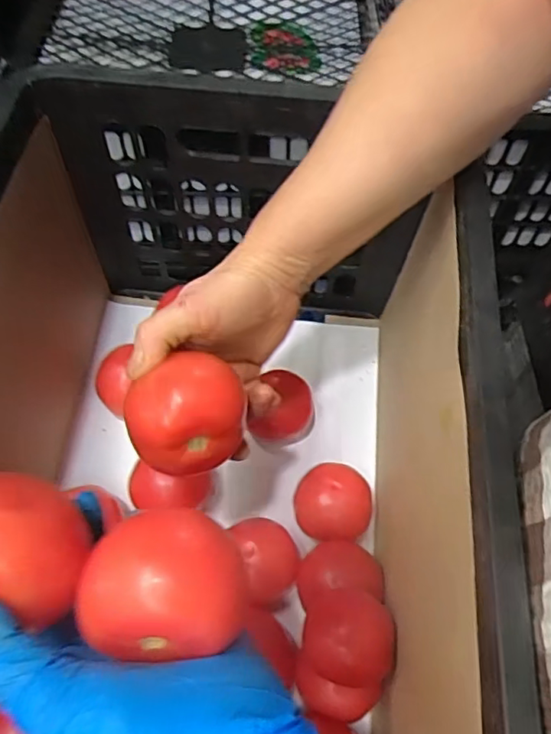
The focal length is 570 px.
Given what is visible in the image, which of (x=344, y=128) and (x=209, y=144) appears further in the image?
(x=209, y=144)

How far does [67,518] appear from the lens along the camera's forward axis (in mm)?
248

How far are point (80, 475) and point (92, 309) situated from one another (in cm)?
16.8

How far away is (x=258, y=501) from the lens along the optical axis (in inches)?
20.80

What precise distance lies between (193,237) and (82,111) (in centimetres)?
15.4

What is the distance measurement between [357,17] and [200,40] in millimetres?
238

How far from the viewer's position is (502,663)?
0.239 meters

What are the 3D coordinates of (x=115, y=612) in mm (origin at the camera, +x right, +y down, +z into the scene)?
(-60, 92, 215)

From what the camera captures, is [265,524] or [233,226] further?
[233,226]

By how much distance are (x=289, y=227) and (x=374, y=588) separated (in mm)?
273

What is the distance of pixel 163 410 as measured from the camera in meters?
0.319

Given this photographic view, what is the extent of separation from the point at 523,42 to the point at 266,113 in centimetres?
19.3

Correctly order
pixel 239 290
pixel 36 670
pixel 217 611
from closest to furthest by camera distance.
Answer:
pixel 36 670 < pixel 217 611 < pixel 239 290

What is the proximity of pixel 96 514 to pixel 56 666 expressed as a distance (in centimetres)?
8.4

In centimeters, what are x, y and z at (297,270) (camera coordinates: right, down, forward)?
(1.4, -6.1, 36.2)

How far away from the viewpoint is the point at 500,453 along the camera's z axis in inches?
11.07

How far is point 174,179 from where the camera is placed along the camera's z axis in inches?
19.01

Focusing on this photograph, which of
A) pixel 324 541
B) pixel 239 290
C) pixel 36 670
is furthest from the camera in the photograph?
pixel 324 541

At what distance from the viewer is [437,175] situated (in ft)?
1.108

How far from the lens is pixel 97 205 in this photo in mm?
527

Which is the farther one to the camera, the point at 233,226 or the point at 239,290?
the point at 233,226

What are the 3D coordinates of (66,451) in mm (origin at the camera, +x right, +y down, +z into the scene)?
(-217, 88, 598)

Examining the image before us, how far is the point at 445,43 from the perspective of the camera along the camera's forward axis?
0.289 meters
